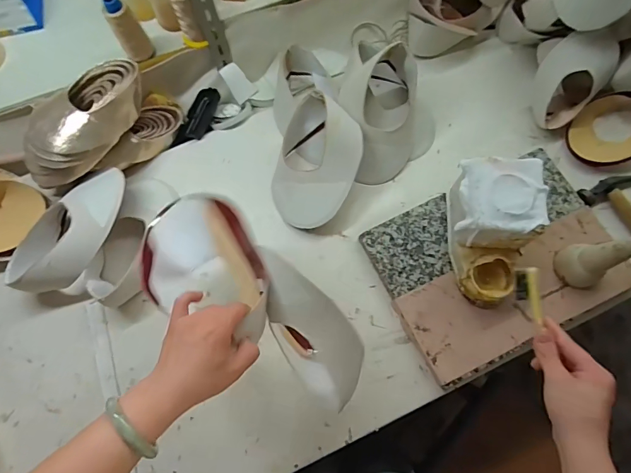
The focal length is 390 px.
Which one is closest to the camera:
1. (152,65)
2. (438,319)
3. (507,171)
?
(507,171)

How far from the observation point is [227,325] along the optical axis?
39.5cm

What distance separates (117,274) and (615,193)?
2.943ft

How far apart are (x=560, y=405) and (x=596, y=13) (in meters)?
0.618

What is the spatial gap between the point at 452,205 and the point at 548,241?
0.554 feet

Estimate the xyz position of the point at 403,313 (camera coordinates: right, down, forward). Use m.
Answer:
(0.145, 0.126, 0.636)

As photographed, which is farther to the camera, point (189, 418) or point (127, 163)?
point (127, 163)

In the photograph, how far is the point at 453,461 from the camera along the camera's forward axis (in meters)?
0.811

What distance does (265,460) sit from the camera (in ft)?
1.935

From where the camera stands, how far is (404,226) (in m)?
0.671

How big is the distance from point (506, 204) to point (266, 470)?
53.1 centimetres

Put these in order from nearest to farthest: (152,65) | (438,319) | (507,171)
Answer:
(507,171) → (438,319) → (152,65)

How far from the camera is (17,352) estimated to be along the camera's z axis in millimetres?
640

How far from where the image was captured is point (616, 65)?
69.7cm

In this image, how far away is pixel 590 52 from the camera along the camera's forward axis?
0.670 metres

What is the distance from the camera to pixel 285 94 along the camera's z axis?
75.1 cm

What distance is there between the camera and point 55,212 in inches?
26.27

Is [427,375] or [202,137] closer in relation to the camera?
[427,375]

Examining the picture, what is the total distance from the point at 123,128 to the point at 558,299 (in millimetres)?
782

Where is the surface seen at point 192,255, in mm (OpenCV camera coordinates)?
(-162, 24, 506)

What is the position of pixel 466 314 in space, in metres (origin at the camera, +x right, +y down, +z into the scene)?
(0.245, 0.127, 0.627)

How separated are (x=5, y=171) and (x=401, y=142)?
73.7 cm
